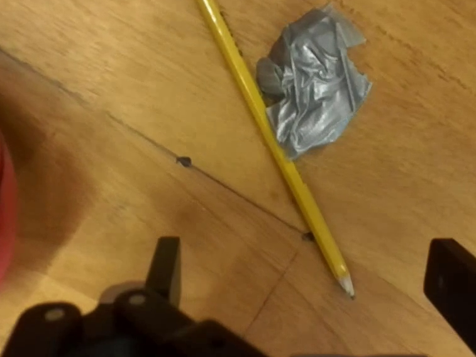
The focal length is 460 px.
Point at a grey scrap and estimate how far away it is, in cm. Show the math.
Position in the image: (312, 84)
Endpoints: (291, 23), (340, 134)
Size in the image = sqrt((340 - 291)^2 + (134 - 23)^2) = 121 px
True size ≈ 4.9 cm
Depth = focal length * true size / size in the image = 460 * 4.9 / 121 = 18.6 cm
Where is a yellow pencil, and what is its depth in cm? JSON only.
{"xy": [209, 7], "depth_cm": 18.4}
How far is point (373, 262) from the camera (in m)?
0.22
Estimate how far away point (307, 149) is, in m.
0.19
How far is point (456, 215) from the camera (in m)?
0.22
